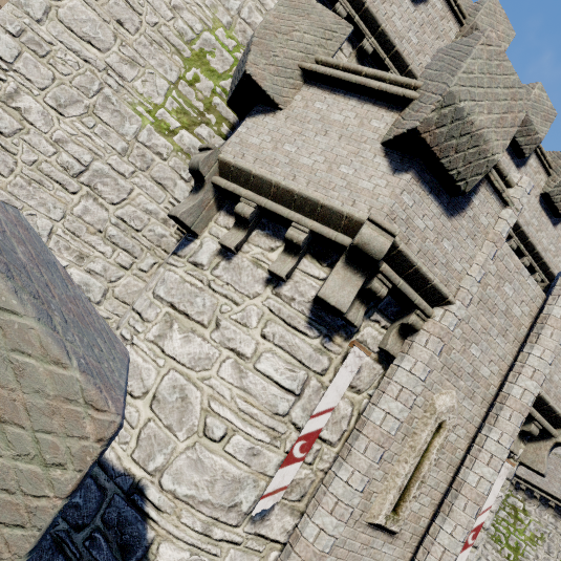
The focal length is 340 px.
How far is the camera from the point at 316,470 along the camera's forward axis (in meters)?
5.20

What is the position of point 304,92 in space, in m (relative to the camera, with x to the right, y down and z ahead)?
(0.45, -3.29, 6.15)

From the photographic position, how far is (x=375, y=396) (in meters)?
5.29

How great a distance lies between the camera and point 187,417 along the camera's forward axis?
497 centimetres

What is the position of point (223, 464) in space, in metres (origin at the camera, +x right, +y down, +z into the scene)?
(-0.80, 2.64, 4.70)

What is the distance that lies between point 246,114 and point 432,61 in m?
3.43

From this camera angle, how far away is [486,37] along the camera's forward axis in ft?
15.4

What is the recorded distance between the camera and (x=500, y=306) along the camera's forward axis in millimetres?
6621

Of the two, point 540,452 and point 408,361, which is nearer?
point 408,361

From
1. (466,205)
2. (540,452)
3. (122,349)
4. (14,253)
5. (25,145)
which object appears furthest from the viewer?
(540,452)

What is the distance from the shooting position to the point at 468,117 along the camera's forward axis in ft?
15.4

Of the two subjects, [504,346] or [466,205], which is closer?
[466,205]

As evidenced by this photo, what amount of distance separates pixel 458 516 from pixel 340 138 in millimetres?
7182

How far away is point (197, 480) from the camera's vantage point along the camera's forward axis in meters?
4.64

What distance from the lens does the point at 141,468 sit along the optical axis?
16.0 feet

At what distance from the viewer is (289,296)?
5279 mm

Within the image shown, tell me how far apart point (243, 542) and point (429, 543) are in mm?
3723

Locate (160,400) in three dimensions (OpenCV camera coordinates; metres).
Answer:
(-1.84, 1.86, 5.19)

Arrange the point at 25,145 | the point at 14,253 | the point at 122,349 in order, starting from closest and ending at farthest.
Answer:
1. the point at 14,253
2. the point at 122,349
3. the point at 25,145

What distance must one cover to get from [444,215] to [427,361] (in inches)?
92.4

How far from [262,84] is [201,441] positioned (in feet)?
19.1

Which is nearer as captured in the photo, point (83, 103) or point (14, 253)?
point (14, 253)

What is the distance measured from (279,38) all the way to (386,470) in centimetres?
776
